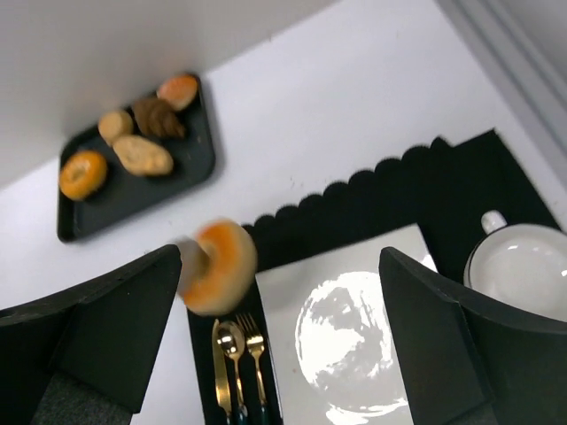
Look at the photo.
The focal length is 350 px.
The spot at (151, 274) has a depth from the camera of 12 cm.
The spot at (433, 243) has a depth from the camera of 40 cm.
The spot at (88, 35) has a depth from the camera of 54 cm.
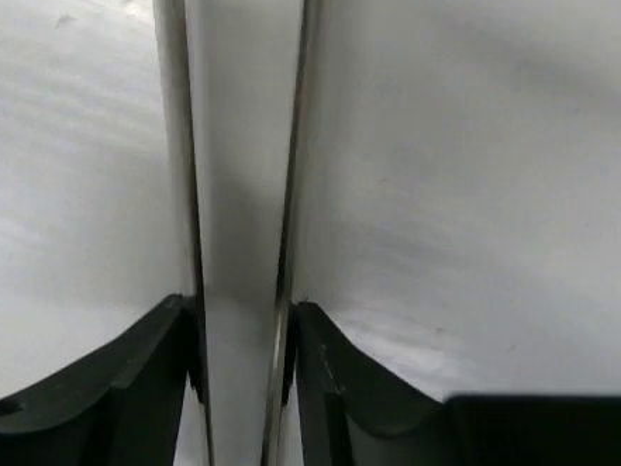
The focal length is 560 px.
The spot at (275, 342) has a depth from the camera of 15 cm.
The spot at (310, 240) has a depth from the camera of 15 cm.
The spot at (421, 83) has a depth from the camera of 14 cm.
